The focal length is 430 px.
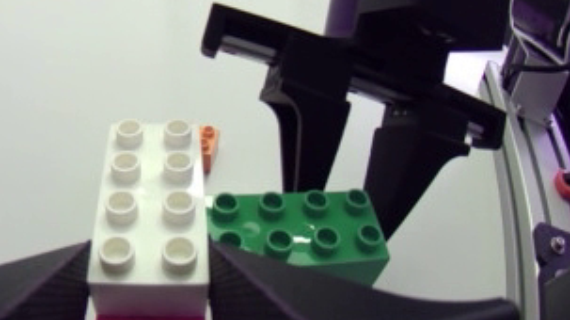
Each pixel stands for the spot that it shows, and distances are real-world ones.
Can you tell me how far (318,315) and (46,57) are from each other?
0.465 meters

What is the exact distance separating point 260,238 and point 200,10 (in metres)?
0.479

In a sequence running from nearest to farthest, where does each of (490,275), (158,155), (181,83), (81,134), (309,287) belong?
(309,287)
(158,155)
(490,275)
(81,134)
(181,83)

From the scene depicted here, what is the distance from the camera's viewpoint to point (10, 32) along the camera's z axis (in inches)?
17.67

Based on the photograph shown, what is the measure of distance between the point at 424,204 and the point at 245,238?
23.8 centimetres

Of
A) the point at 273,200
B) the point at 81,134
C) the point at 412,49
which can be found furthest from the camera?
the point at 81,134

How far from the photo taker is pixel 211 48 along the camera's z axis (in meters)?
0.173

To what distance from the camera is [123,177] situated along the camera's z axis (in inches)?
4.67

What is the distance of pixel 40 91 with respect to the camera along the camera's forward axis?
0.365 metres

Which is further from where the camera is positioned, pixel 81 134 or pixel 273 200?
pixel 81 134

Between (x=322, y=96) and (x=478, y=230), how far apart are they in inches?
8.97

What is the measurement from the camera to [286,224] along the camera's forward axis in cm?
14.6

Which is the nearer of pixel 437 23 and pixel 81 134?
pixel 437 23

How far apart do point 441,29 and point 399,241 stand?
0.634 feet

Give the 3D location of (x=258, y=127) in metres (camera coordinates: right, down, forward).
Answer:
(-0.023, -0.029, 0.374)

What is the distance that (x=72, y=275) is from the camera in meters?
0.082

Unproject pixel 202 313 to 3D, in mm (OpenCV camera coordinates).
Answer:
(-21, 42, 112)

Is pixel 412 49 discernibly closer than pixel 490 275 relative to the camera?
Yes

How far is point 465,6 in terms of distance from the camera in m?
0.130

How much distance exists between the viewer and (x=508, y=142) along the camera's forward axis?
14.62 inches

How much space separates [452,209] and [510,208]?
0.057 meters

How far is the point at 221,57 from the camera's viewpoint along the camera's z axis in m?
0.457

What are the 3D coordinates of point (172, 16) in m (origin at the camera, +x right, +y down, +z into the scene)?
(-0.142, -0.190, 0.528)
